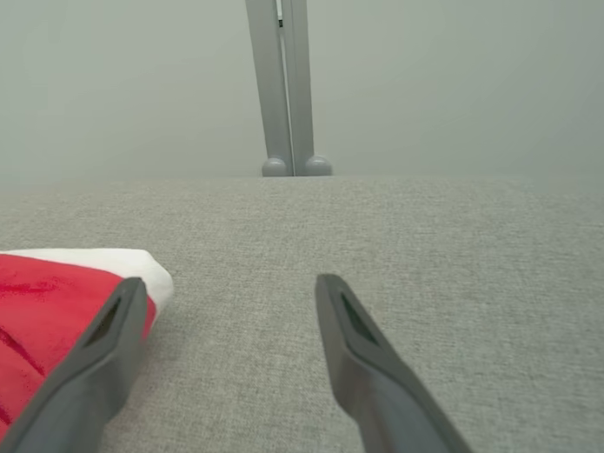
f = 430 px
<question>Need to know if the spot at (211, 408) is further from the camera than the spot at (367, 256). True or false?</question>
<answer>False.</answer>
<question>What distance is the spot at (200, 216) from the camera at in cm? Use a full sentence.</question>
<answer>The range from the camera to the spot at (200, 216) is 30.0 cm.</answer>
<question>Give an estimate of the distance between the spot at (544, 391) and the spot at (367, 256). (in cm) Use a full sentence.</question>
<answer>The straight-line distance between the spot at (544, 391) and the spot at (367, 256) is 10.1 cm.</answer>
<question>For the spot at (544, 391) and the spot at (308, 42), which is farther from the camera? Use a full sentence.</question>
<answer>Between the spot at (544, 391) and the spot at (308, 42), the more distant from the lens is the spot at (308, 42).</answer>
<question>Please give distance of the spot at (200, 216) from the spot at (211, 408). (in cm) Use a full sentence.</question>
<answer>The distance separating the spot at (200, 216) and the spot at (211, 408) is roughly 15.9 cm.</answer>
